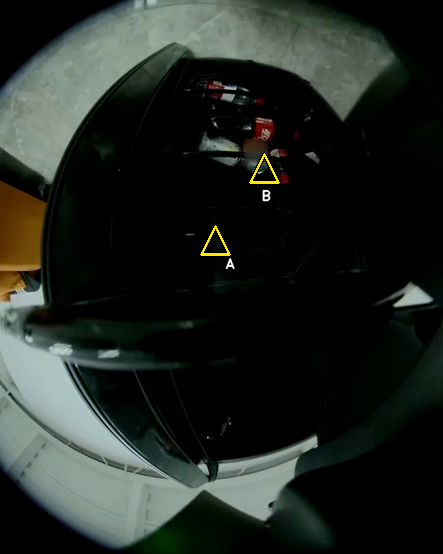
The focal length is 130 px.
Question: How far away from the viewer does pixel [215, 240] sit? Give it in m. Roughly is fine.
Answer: Pixel [215, 240] sits about 0.38 m away.

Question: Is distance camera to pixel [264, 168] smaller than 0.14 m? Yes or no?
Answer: No.

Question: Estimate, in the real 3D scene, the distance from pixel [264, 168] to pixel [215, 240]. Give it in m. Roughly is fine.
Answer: Roughly 0.25 m.

